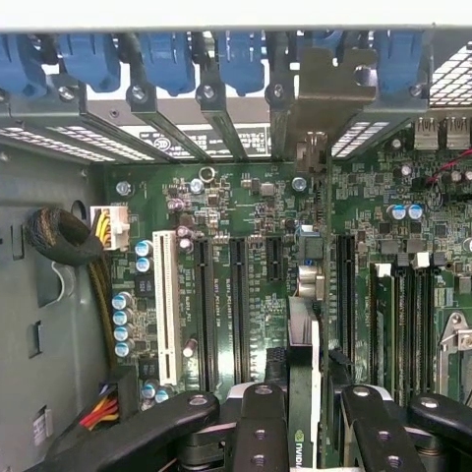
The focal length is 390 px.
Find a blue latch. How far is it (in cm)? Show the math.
Position in the image: (165, 59)
Edges: (145, 67), (191, 57)
Size in pixels = √((191 - 145)² + (67 - 57)²) = 47 px
Real size ≈ 1.2 cm
Depth = focal length × real size / size in pixels = 390 × 1.2 / 47 = 10.0 cm
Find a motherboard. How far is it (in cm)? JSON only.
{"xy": [436, 225], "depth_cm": 22.8}
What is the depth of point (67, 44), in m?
0.096
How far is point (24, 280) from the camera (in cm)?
15.9
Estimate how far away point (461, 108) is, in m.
0.188
